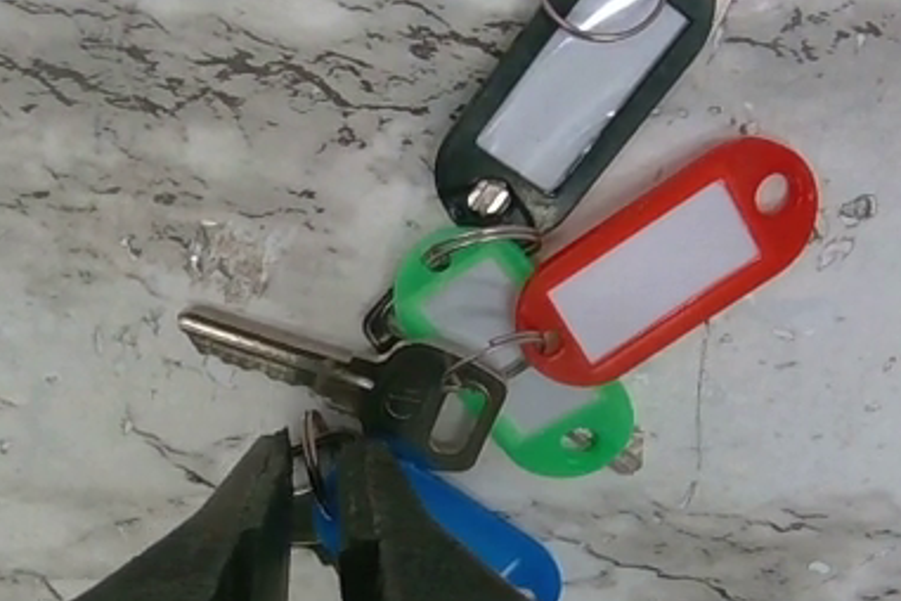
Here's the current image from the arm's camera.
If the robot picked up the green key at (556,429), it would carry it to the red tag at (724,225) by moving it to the right in the frame.
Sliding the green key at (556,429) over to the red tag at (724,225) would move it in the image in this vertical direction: up.
